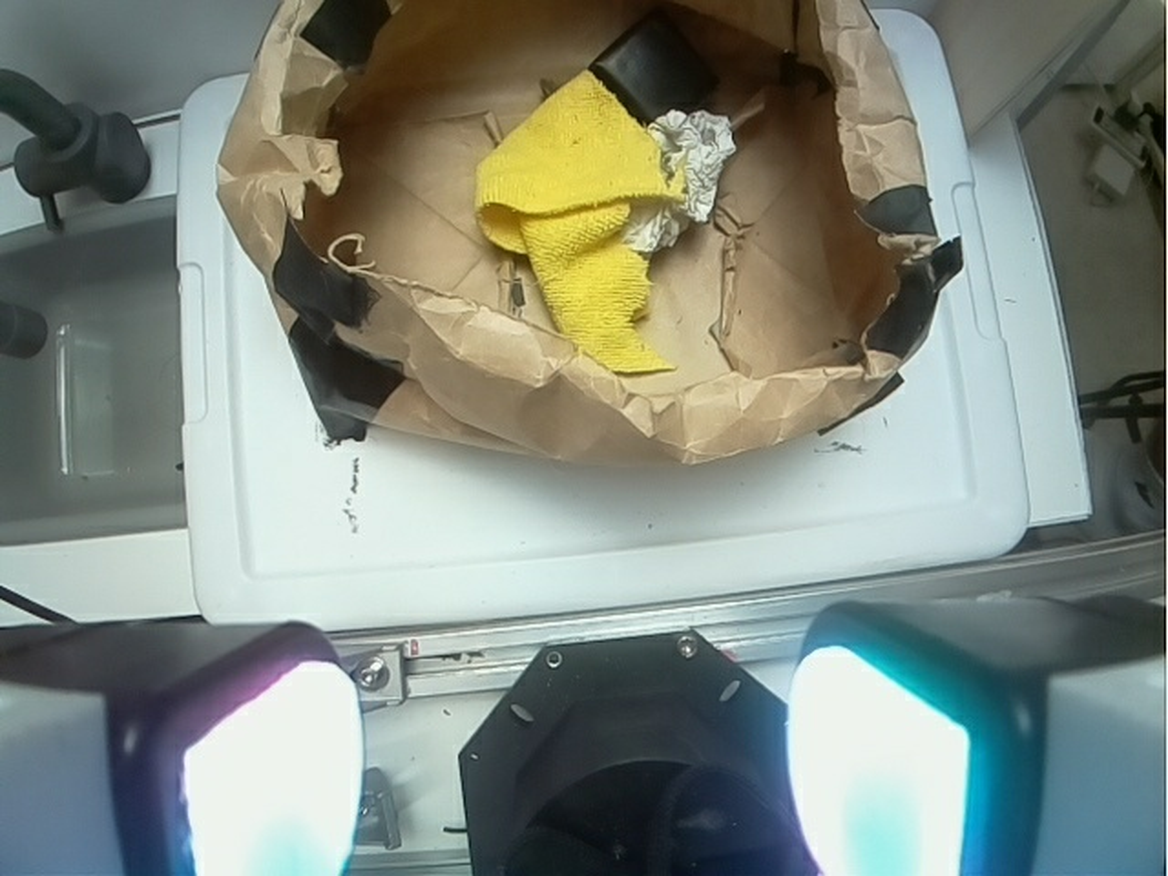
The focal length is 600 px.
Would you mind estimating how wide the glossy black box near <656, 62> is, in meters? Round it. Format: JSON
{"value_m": 0.05}
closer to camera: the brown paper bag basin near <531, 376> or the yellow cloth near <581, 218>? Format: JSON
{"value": "brown paper bag basin"}
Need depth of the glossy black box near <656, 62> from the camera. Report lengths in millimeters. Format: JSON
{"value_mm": 281}
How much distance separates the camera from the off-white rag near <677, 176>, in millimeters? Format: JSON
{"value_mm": 276}
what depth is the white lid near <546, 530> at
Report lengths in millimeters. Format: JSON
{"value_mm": 307}
